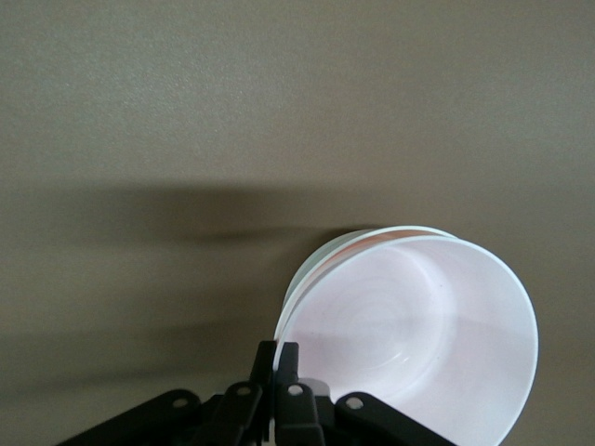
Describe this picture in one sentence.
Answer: A black gripper is at the rim of a pale, round, open container, with a plain brownish surface and soft shadows behind it.
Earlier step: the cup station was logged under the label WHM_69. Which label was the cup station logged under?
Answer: The cup station was logged under the label WHM_69.
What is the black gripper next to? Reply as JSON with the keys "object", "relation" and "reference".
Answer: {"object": "black gripper", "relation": "next to", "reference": "white round container"}
Would you say the spot near x=321, y=262 is behind the spot near x=418, y=334, depth-wise, from the camera's view? Yes or no?
Answer: No
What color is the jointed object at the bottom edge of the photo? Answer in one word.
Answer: Black
